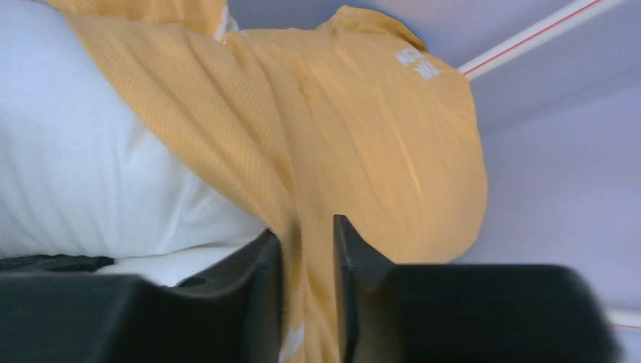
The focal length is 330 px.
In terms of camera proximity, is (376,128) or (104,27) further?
(376,128)

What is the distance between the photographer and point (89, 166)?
149 millimetres

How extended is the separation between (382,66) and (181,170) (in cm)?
21.9

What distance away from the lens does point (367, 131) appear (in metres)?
0.251

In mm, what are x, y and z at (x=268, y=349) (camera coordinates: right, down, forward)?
(-17, 49, 94)

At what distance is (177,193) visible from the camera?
162 millimetres

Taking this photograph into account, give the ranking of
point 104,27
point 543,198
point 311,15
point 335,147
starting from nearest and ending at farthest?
1. point 104,27
2. point 335,147
3. point 311,15
4. point 543,198

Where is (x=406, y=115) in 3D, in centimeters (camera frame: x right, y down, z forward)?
(7.0, -5.6, 28.6)

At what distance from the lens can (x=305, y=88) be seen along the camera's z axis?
24.2 cm

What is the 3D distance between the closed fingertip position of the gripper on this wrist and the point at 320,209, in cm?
5.8

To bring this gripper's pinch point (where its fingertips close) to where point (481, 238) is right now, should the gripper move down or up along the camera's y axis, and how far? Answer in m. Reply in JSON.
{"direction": "down", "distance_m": 0.094}

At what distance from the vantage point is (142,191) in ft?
0.511

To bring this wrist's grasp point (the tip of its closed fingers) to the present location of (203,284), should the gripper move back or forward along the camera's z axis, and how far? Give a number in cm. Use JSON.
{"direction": "back", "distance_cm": 7.4}

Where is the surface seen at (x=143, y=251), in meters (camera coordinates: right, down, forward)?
(-0.098, 0.038, 0.174)

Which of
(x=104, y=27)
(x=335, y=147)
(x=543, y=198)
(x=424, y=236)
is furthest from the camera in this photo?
(x=543, y=198)

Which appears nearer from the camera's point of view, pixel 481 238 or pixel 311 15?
pixel 311 15

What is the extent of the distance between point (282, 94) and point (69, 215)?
0.134 meters

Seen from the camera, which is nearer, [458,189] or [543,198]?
[458,189]

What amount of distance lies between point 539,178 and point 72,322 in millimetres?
669

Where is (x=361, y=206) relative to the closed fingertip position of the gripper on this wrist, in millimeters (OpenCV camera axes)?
(30, 0, 82)

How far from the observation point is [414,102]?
0.301 metres

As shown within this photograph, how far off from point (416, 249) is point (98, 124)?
237 millimetres

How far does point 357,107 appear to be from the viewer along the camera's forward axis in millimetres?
257

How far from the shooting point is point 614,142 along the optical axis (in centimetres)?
49.0

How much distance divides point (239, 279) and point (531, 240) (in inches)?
23.86

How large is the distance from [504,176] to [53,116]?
2.185ft

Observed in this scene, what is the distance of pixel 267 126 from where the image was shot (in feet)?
0.541
